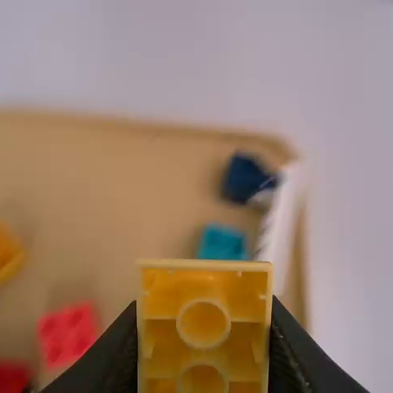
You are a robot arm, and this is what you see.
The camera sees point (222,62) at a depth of 30 cm.
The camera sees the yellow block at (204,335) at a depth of 8 cm.
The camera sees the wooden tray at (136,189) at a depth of 25 cm.
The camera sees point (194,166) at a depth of 27 cm.
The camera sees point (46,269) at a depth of 23 cm.
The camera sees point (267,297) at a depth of 8 cm.
